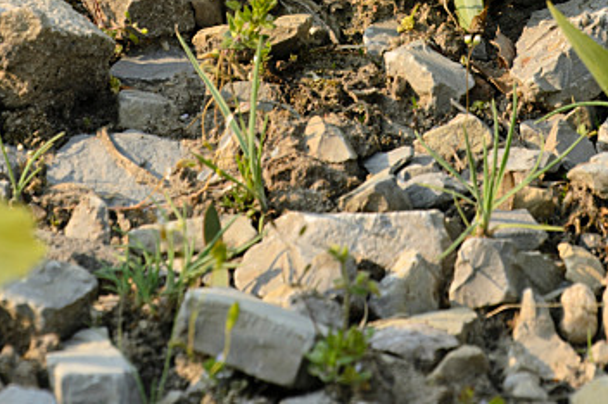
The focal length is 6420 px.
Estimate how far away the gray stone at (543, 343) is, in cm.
138.6
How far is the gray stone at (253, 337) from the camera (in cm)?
137.7
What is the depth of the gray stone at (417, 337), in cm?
138.3
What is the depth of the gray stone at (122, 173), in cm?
142.4
